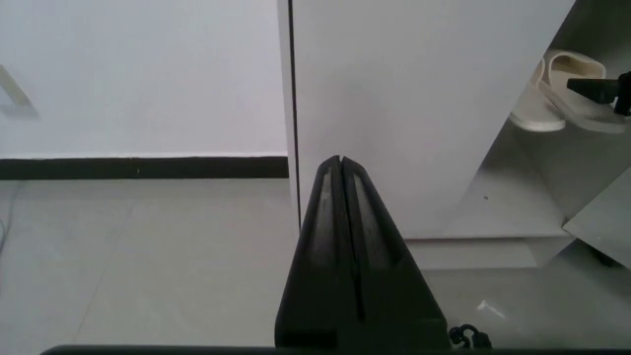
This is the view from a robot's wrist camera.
What's the range from the camera to the white slippers @ x=562, y=89 in centimetres? Reply in plain English.
I'd estimate 35.1 cm.
Give me the depth of the spot at x=56, y=298. (in centimetres) Reply in plain English.
The spot at x=56, y=298 sits about 50.5 cm away.
Is the spot at x=475, y=104 nearer than 52 cm to the camera or not? Write 1 for yes and 0 for no.
1
